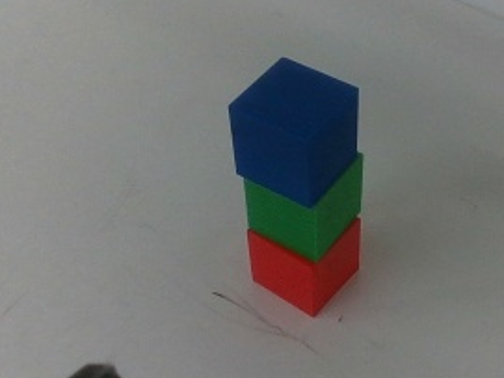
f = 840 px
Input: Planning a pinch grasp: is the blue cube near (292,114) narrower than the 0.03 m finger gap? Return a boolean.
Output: false
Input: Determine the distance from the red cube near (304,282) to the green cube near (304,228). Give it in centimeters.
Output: ~5.0 cm
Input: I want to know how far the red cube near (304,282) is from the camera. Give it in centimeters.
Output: ~51.1 cm
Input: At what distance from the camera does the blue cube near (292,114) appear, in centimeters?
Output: ~43.1 cm
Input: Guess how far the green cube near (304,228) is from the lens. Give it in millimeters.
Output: ~474 mm
